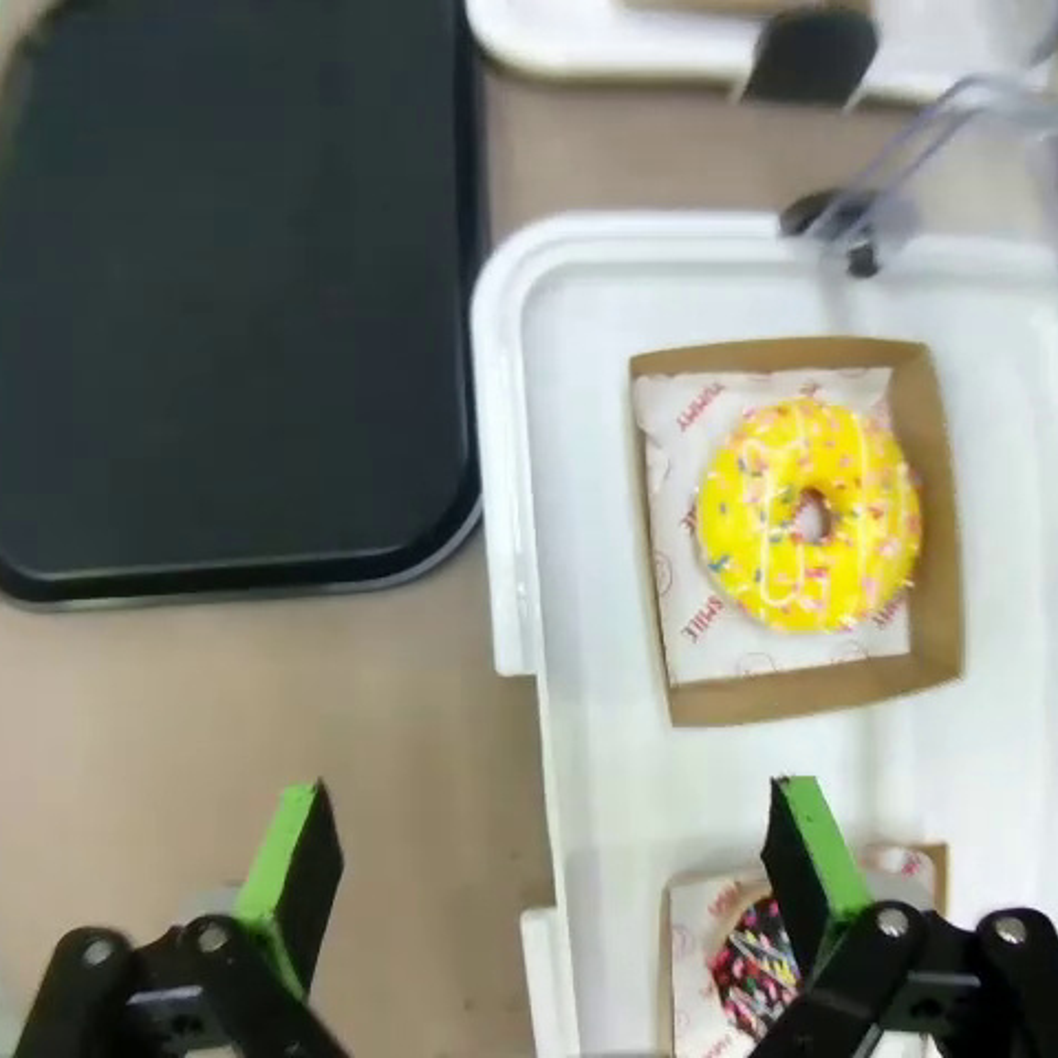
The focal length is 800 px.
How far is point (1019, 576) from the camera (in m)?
0.347
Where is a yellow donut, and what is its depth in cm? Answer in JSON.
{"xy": [794, 450], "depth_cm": 29.3}
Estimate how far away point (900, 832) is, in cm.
33.7
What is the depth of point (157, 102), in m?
0.306
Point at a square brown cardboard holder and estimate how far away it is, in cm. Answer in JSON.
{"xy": [746, 699], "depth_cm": 31.1}
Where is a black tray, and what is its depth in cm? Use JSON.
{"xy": [228, 243], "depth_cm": 31.0}
